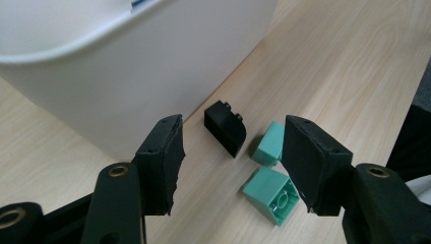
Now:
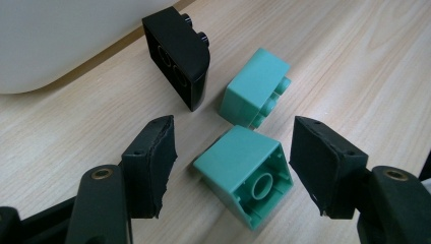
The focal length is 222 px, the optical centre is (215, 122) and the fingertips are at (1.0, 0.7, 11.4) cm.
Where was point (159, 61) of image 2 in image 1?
[212, 130]
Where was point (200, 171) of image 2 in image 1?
[245, 194]
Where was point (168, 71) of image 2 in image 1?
[218, 136]
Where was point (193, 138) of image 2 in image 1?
[238, 175]
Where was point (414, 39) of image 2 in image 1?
[371, 92]
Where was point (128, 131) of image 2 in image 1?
[199, 174]
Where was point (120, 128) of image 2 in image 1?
[194, 173]
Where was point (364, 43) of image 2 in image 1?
[338, 99]
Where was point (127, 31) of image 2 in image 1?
[190, 112]
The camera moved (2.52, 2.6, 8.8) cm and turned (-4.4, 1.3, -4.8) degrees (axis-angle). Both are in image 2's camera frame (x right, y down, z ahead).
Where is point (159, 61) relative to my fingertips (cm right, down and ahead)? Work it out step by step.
Match in image 1: (212, 130)
Lens distortion: small
Corrected for the turn = (212, 130) rotated by (4.4, -1.3, 4.8) degrees = (207, 112)
Disparity in y = 112 - 61 = 51 px
Pixels from centre = 112 - 122 = -10 px
Depth = (focal length · move down - pixels from centre · move ahead) / disparity = (222 · 2.6 - (-10) · 8.8) / 51 = (577.2 - (-88)) / 51 = 665.2 / 51 = 13.0 cm
Right of the camera = (x - centre x) · depth / focal length = (159 - 215) · 13.0 / 222 = -3.3 cm
Down from the camera = (y - centre y) · depth / focal length = (61 - 122) · 13.0 / 222 = -3.6 cm
From the fingertips = (right, down, depth) - fingertips = (-3.3, -3.6, 13.0) - (1.0, 0.7, 11.4) = (-4.3, -4.3, 1.6) cm
If I closed now, would that point be between the fingertips? no
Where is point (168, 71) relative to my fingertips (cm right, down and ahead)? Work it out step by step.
Match in image 1: (218, 136)
Lens distortion: small
Corrected for the turn = (218, 136) rotated by (4.4, -1.3, 4.8) degrees = (212, 119)
Disparity in y = 119 - 71 = 48 px
Pixels from centre = 119 - 122 = -3 px
Depth = (focal length · move down - pixels from centre · move ahead) / disparity = (222 · 2.6 - (-3) · 8.8) / 48 = (577.2 - (-26.4)) / 48 = 603.6 / 48 = 12.6 cm
Right of the camera = (x - centre x) · depth / focal length = (168 - 215) · 12.6 / 222 = -2.7 cm
Down from the camera = (y - centre y) · depth / focal length = (71 - 122) · 12.6 / 222 = -2.9 cm
From the fingertips = (right, down, depth) - fingertips = (-2.7, -2.9, 12.6) - (1.0, 0.7, 11.4) = (-3.7, -3.6, 1.2) cm
If I closed now, would that point be between the fingertips? no
